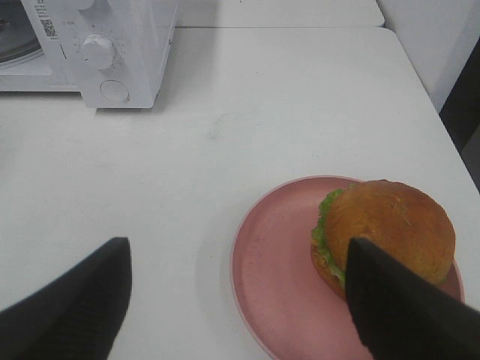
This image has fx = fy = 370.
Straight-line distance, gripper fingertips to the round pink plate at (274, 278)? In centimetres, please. I estimate 25.7 centimetres.
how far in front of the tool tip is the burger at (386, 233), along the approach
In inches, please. 5.7 inches in the pointing direction.
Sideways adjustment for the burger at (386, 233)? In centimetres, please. Just about 11.4 centimetres to the right.
